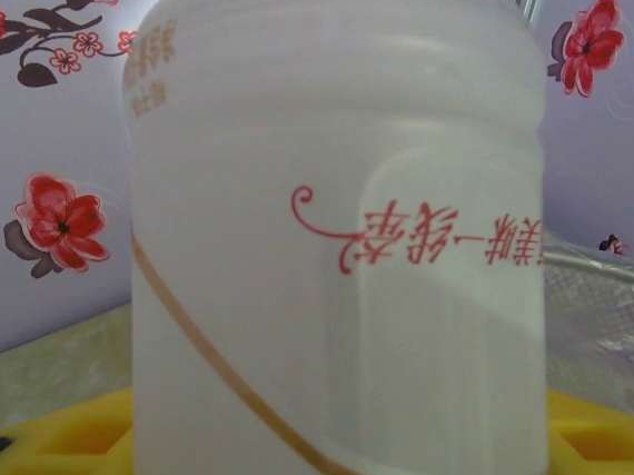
For a straight-on approach to the white bottle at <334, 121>, shift the end effector 0.1 inches to the left and 2.3 inches up.
In camera coordinates, the white bottle has a depth of 2.2 inches.
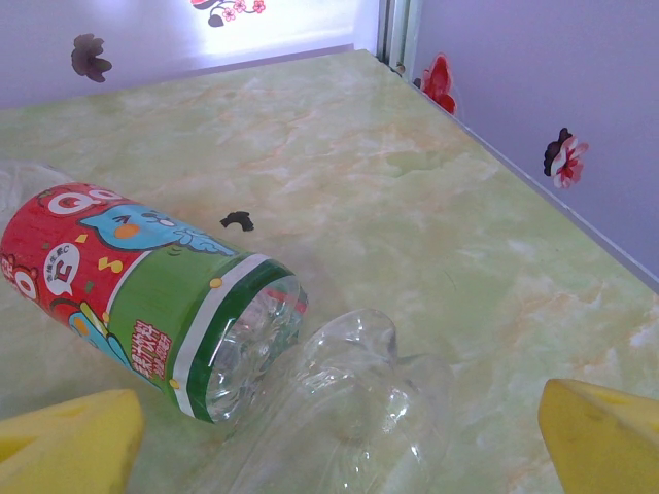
For a straight-on approach to the bottle at <196, 313>, shift the end effector 1.8 inches to the left and 0.0 inches up.
In camera coordinates, the bottle at <196, 313> has a depth of 5.0 inches.
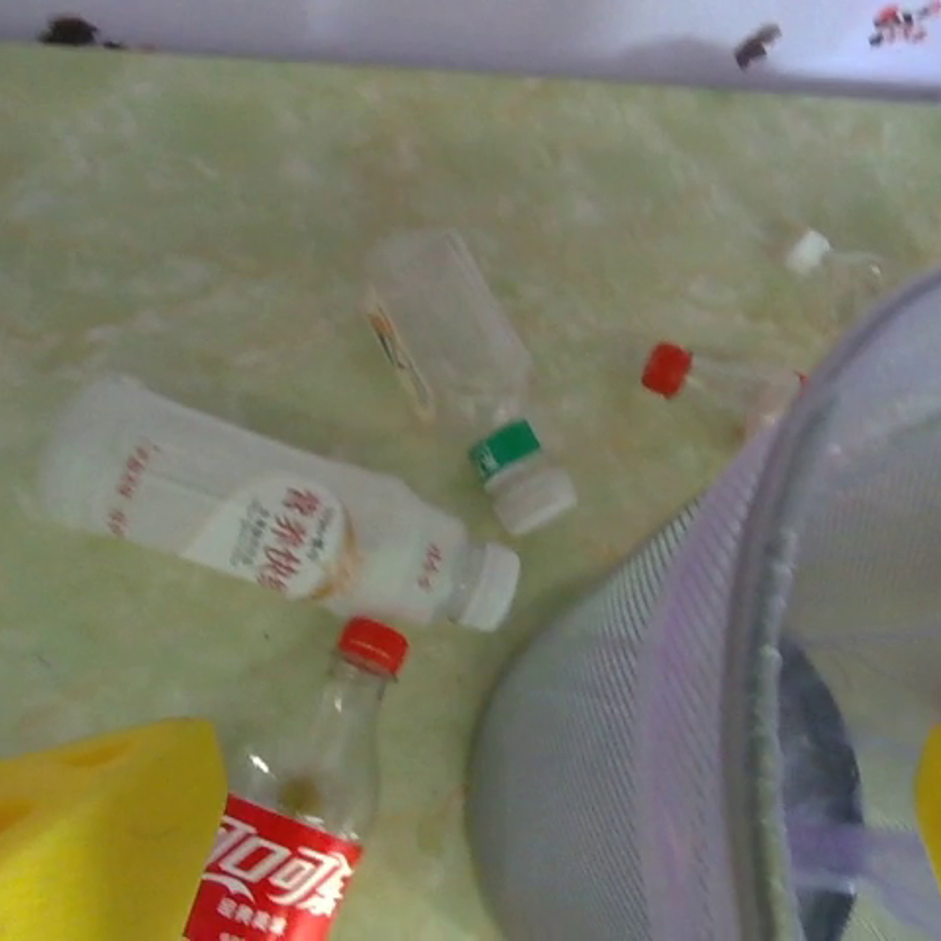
In camera coordinates, the white-labelled bottle at <142, 469> has a depth of 12.3 inches.
